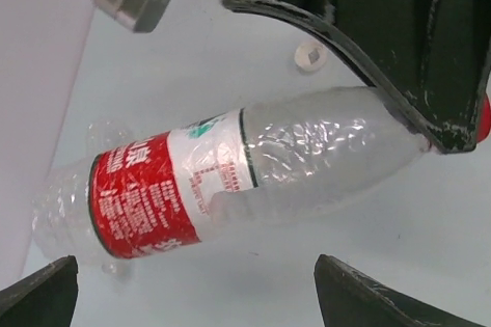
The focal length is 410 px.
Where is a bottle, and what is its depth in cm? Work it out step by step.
Pixel: (289, 160)
Edge pixels: (212, 118), (240, 223)
Apparent span = sqrt((240 - 212)^2 + (223 - 118)^2) = 109 px
Actual span: about 5.1 cm
Distance = focal length * actual span / apparent span = 410 * 5.1 / 109 = 19.2 cm
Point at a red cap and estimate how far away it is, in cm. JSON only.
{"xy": [485, 131], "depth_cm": 17.0}
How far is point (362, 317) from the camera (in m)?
0.105
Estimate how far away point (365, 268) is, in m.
0.334
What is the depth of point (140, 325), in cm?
49.7
